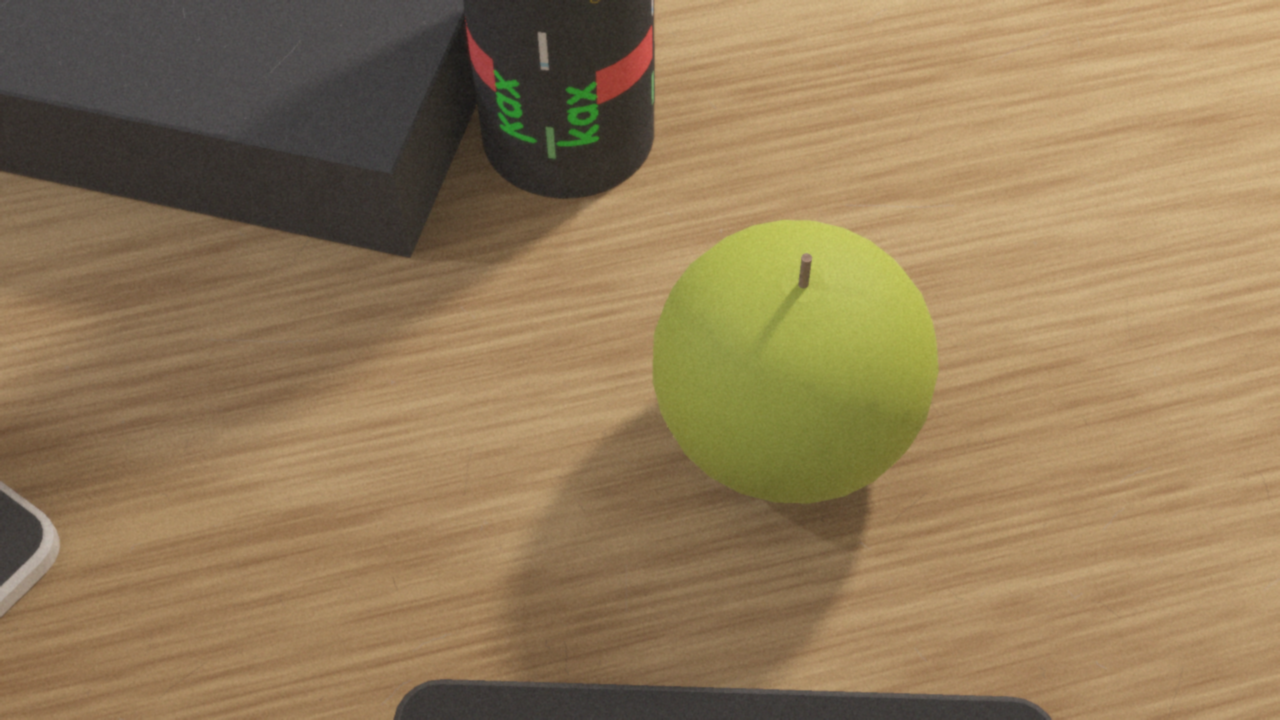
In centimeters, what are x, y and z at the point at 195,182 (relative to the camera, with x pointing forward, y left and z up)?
(46.5, 12.5, 5.0)

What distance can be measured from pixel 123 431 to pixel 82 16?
12.3cm

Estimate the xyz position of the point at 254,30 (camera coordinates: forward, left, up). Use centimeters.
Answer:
(46.6, 10.9, 9.3)

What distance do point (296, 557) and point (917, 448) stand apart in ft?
0.532

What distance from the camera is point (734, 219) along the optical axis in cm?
47.5

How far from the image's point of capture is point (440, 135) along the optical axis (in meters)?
0.471

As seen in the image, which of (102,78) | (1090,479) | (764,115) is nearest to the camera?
(1090,479)

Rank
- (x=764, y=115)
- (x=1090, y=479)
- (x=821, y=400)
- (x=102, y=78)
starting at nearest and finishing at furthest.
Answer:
(x=821, y=400) < (x=1090, y=479) < (x=102, y=78) < (x=764, y=115)

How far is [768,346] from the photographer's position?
376 millimetres

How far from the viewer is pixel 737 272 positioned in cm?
38.7

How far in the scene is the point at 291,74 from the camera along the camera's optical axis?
1.497 feet

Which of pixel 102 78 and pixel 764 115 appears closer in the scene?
pixel 102 78

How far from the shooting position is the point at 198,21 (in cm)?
46.8

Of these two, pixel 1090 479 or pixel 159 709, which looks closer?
pixel 159 709

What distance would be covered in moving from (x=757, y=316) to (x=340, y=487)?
0.123 meters

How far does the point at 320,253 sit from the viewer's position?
0.470 meters

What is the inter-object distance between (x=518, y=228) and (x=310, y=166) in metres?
0.063

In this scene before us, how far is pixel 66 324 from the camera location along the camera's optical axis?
0.457 metres

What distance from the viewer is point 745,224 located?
0.474 meters

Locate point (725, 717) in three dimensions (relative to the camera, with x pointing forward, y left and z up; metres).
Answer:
(0.383, -0.020, -0.083)

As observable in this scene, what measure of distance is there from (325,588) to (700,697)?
0.098m

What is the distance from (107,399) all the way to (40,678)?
8.0cm
